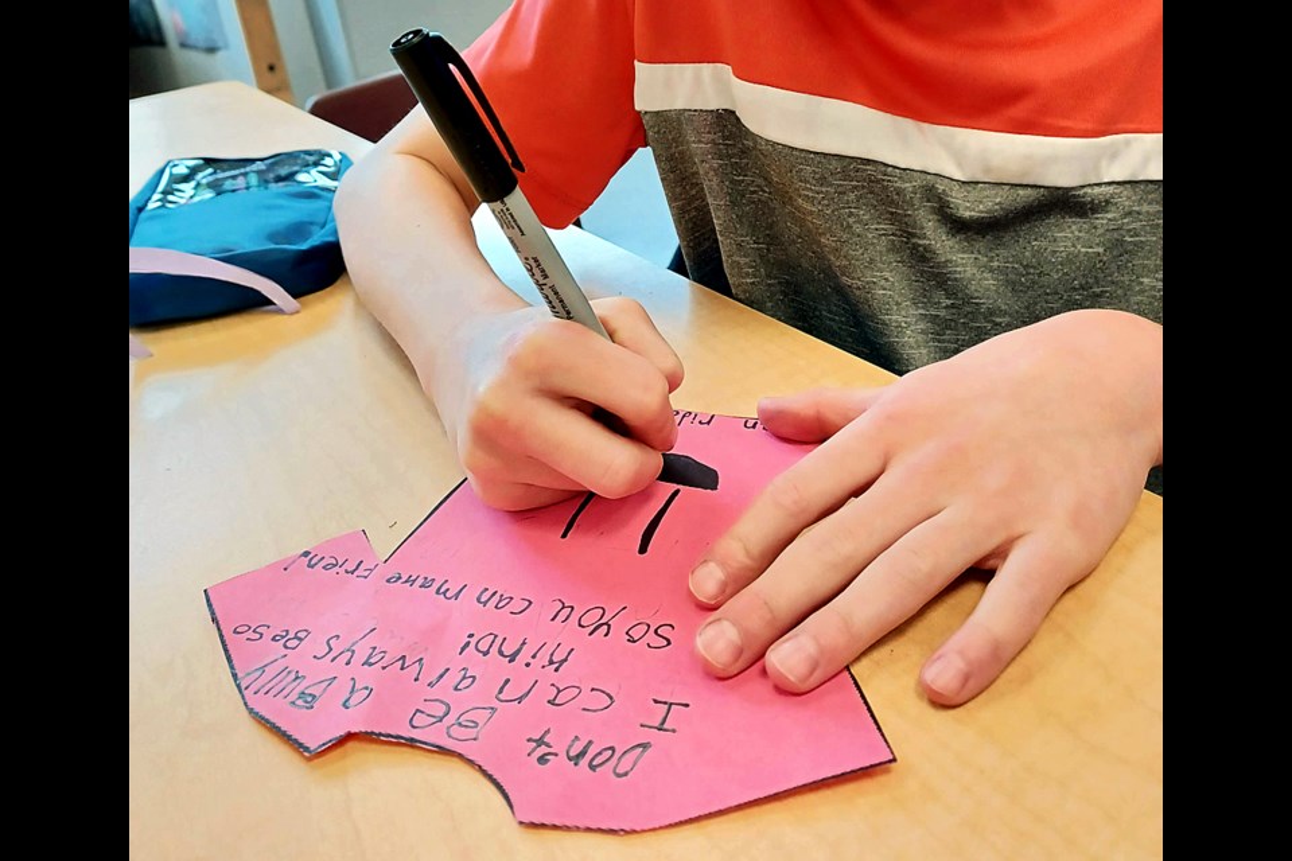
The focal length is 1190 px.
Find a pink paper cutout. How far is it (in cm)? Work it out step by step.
Position in the image: (545, 649)
Edge pixels: (211, 616), (857, 686)
Apparent size = sqrt((857 - 211)**2 + (686 - 616)**2) = 650 px
Real size ~ 16.8 cm
Distance from the camera = focal length * real size / apparent size = 1190 * 16.8 / 650 = 30.8 cm
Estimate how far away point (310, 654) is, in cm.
31.5
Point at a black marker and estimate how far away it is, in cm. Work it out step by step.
Position in the image: (487, 164)
Edge pixels: (409, 30), (603, 337)
Apparent size = sqrt((603 - 409)**2 + (337 - 30)**2) = 363 px
Real size ~ 9.5 cm
Distance from the camera = focal length * real size / apparent size = 1190 * 9.5 / 363 = 31.1 cm
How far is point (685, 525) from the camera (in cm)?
33.9
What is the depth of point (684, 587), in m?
0.319
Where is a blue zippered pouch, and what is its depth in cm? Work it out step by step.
Position in the image: (236, 230)
Edge pixels: (131, 273), (351, 163)
Apparent size = sqrt((351 - 131)**2 + (273 - 163)**2) = 246 px
Real size ~ 11.0 cm
Distance from the camera = focal length * real size / apparent size = 1190 * 11.0 / 246 = 53.2 cm
